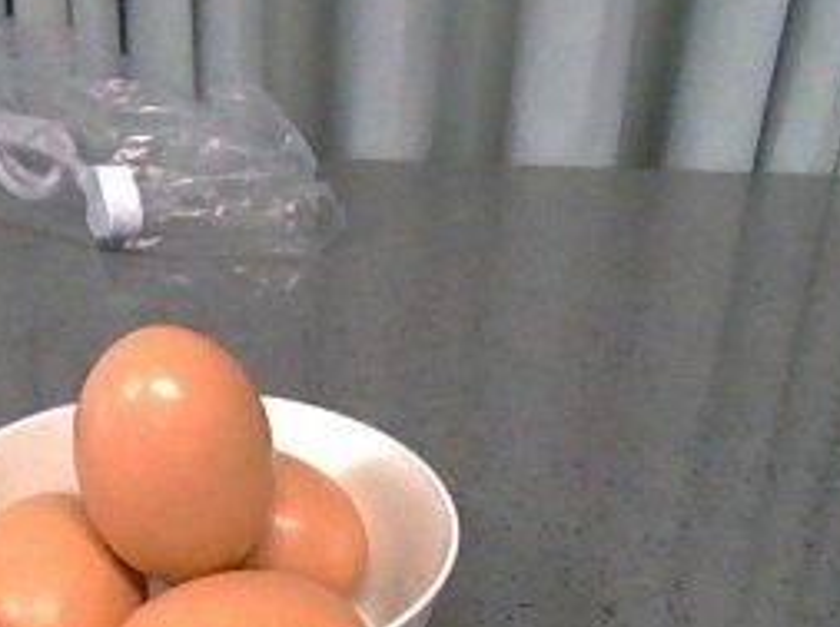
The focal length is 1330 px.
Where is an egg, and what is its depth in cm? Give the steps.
Pixel: (174, 449)
Endpoints: (174, 326), (174, 582)
Size in the image = 582 - 326 = 256 px
Physical size ≈ 5.3 cm
Depth = focal length · physical size / size in the image = 1330 · 5.3 / 256 = 27.5 cm
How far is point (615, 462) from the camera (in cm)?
41.0
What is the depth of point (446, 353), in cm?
48.4
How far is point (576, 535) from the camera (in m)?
0.373
